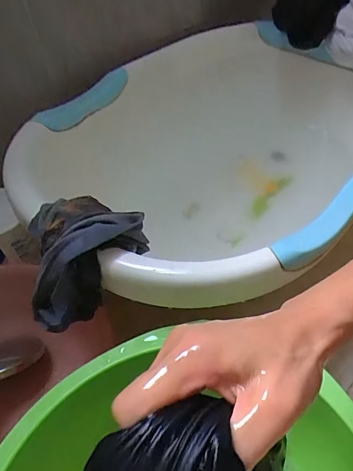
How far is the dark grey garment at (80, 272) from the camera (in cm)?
41.5
